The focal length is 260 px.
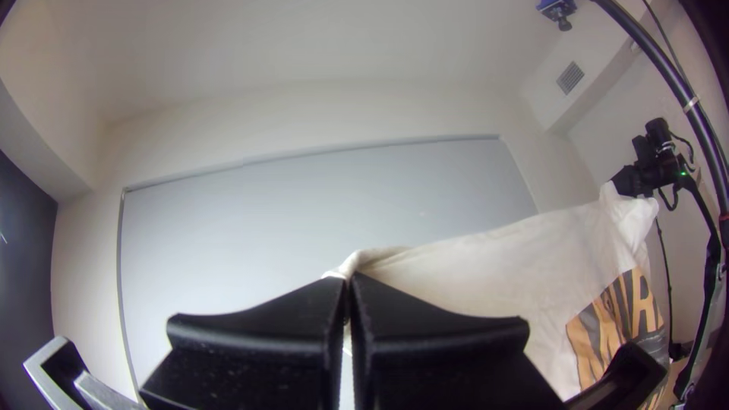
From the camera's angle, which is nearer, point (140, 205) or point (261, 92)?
point (140, 205)

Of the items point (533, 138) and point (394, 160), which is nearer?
point (394, 160)

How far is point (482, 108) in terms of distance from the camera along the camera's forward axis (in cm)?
125.5

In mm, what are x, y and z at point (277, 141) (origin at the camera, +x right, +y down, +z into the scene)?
(-279, -280, 1019)

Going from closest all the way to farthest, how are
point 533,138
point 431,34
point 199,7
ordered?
point 199,7 < point 431,34 < point 533,138

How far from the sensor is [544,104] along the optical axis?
1247 mm

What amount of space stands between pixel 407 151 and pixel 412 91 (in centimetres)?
41.1

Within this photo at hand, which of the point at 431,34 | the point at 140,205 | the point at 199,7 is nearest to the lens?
the point at 199,7

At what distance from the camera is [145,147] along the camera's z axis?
37.89 inches

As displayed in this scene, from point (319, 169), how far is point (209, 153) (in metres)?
0.472

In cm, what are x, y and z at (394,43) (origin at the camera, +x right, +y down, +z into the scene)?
(22.4, -76.9, 102.0)

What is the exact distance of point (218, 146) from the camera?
98.8 cm

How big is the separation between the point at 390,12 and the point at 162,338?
61.04 inches

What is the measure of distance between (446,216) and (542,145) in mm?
946

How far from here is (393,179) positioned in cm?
100.4

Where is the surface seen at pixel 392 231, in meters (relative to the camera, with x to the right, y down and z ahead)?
(0.164, 0.077, 0.918)

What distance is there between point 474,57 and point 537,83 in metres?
0.600

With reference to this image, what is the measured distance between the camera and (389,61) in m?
1.116

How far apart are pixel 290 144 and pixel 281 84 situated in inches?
14.40

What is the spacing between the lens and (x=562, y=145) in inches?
50.60

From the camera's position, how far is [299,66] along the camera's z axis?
105.5cm

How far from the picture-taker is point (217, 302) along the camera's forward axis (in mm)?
760

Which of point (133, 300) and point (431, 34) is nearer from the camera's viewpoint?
point (133, 300)
